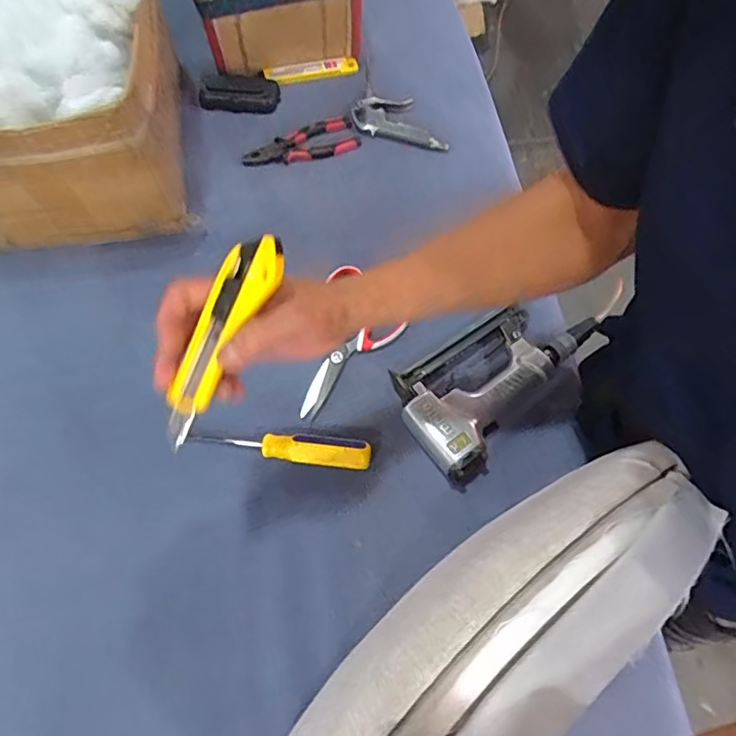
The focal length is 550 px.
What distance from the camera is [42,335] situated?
24.46 inches

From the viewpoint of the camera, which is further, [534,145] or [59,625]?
[534,145]

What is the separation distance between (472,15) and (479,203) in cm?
129.1

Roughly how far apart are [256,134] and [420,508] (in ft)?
1.80

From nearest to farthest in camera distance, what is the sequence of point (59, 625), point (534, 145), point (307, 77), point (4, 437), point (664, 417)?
point (664, 417)
point (59, 625)
point (4, 437)
point (307, 77)
point (534, 145)

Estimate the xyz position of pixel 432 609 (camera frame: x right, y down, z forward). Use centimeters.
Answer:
(4.5, 16.8, 38.4)

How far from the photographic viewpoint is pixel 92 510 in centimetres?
55.6

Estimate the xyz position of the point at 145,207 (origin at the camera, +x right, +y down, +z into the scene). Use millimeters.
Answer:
(-257, -185, 635)

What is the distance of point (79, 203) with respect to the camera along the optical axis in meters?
0.61

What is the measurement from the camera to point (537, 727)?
1.036 ft

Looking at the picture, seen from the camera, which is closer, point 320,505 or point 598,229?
point 598,229

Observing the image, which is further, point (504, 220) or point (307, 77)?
point (307, 77)

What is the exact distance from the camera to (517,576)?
36.4 cm

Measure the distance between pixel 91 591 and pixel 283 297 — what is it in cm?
37.0

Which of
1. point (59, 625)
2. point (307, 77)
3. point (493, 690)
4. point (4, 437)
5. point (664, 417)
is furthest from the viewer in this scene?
point (307, 77)

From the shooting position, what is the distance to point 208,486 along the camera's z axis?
578 millimetres

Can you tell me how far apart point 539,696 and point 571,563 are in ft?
0.27

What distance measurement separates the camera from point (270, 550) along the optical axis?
0.56 m

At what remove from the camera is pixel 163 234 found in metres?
0.68

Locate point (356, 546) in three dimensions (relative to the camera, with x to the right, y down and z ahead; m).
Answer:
(-0.012, 0.184, 0.569)

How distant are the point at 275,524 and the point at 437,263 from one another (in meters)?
0.32

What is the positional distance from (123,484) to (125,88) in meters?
0.39

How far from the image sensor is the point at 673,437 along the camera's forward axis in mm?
397
